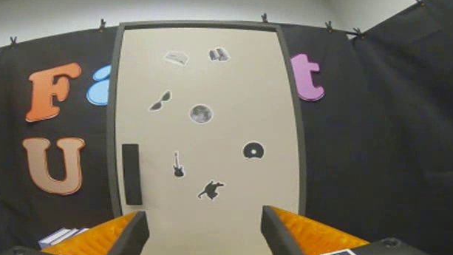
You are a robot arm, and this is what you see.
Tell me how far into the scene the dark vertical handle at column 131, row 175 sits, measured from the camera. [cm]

That's 42.6cm.

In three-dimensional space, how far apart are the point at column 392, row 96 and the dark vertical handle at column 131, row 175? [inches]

Just about 48.5in.

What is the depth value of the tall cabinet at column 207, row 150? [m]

About 0.476m.

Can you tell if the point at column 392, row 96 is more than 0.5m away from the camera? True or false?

true

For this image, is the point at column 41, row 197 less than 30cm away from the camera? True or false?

false

